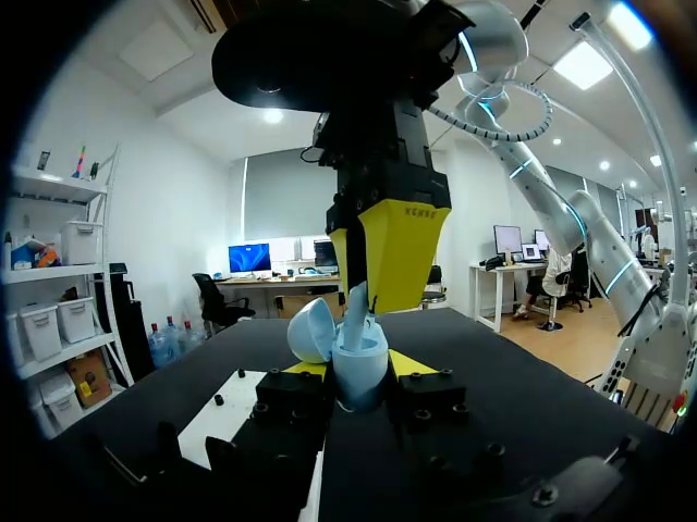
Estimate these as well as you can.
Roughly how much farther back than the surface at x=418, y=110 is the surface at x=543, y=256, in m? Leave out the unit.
2.3
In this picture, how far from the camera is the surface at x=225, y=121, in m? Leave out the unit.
1.8
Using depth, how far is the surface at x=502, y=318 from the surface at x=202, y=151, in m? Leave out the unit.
4.3
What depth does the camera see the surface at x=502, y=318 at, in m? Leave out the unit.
2.4
